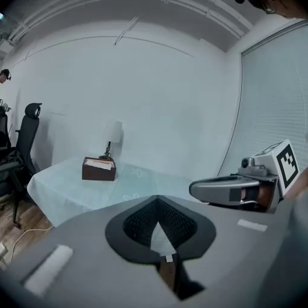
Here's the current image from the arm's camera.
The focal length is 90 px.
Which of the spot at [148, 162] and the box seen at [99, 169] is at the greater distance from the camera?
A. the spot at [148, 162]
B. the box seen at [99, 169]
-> A. the spot at [148, 162]
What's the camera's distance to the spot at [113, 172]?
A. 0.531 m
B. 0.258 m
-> A. 0.531 m
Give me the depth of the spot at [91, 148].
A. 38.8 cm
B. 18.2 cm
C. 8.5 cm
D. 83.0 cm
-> D. 83.0 cm
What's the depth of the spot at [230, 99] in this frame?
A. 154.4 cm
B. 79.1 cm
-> B. 79.1 cm
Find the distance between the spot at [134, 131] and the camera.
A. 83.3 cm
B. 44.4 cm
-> A. 83.3 cm
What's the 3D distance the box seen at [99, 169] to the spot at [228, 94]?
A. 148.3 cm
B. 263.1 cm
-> A. 148.3 cm
